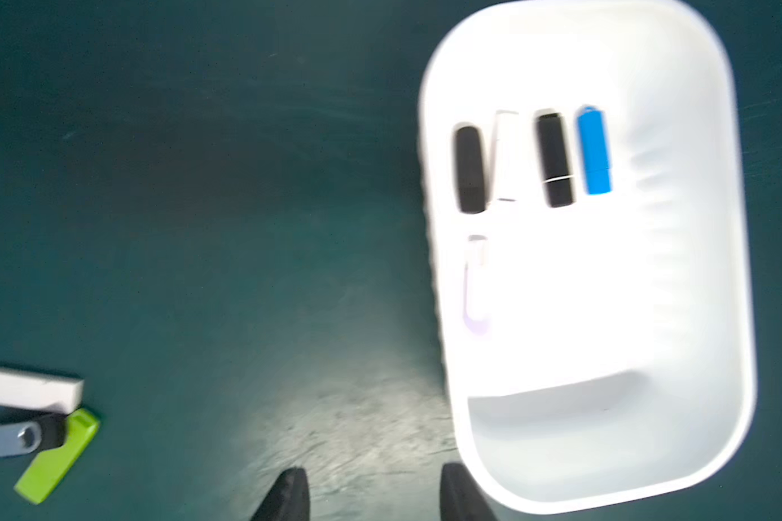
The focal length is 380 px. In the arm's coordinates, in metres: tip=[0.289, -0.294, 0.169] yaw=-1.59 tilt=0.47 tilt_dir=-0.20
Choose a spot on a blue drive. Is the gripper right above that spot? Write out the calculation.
Blue drive: at (592, 123)
Where the gripper would land: (356, 320)
Gap right in the picture ≈ 0.155 m
Gap up in the picture ≈ 0.122 m
Picture right, in the arm's axes = (cos(yaw), sin(yaw)) = (cos(-1.59), sin(-1.59)) = (-0.019, -1.000)
Picture up, in the arm's axes = (-sin(yaw), cos(yaw)) = (1.000, -0.019)
Move = gap right × picture right + gap up × picture up = 0.155 × (-0.019, -1.000) + 0.122 × (1.000, -0.019) = (0.119, -0.157) m
Target = tip + move = (0.289, -0.294) + (0.119, -0.157) = (0.408, -0.451) m
Distance to move = √(0.119² + (-0.157)²) = 0.197 m
Lined up (within 0.02 m)? 0.197 ≥ 0.02, so no
